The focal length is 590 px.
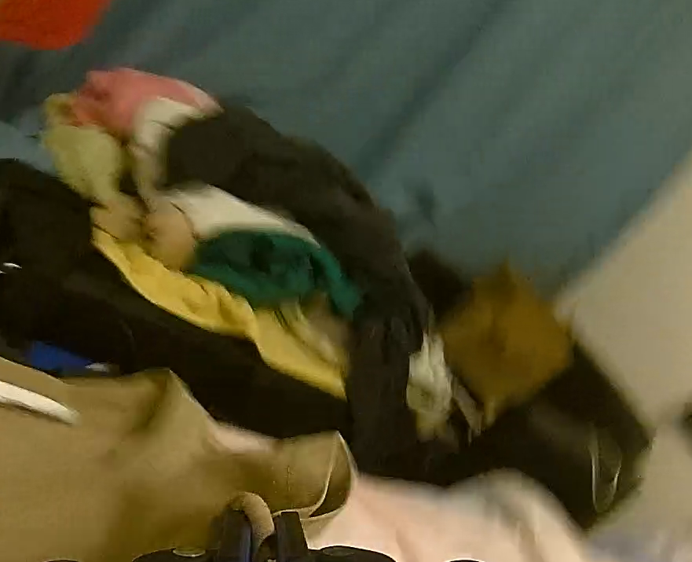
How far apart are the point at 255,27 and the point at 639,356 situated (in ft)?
4.435

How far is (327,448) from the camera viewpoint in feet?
0.853

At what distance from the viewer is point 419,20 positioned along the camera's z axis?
1.182m

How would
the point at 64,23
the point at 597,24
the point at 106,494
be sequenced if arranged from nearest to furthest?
the point at 106,494
the point at 64,23
the point at 597,24

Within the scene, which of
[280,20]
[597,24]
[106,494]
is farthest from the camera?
[597,24]

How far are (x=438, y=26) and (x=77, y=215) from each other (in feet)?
2.852

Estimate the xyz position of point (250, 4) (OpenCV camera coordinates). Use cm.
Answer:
(-16.7, -55.4, 105.6)

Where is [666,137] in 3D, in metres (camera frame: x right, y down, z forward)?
(1.002, -0.477, 1.588)

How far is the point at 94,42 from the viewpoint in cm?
98.0

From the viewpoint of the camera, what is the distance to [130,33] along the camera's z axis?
3.282ft

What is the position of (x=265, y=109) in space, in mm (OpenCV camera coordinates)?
(-159, -362, 1183)

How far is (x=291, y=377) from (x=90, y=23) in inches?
22.38

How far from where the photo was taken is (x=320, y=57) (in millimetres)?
1164

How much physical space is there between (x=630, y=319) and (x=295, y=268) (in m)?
1.248

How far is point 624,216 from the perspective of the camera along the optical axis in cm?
171.0

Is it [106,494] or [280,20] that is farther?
[280,20]

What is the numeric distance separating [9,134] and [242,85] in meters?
0.487

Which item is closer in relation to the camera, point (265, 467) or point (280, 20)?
point (265, 467)

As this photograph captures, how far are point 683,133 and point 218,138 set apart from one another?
1.522m

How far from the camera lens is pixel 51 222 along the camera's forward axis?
0.717m

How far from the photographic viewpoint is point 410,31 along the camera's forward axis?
1190 millimetres

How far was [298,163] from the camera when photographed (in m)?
0.842
